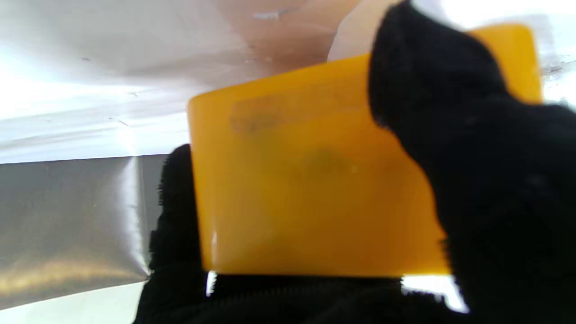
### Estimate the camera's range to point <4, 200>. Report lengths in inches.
11.7 inches, roughly.

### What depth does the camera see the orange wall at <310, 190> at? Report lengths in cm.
8.1 centimetres from the camera.

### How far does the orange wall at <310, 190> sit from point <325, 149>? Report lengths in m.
Around 0.014 metres.

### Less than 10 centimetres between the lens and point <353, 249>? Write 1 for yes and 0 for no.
1

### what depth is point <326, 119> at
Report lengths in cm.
It's 8.1 centimetres away.

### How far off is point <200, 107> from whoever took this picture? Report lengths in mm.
It's roughly 92 millimetres from the lens.

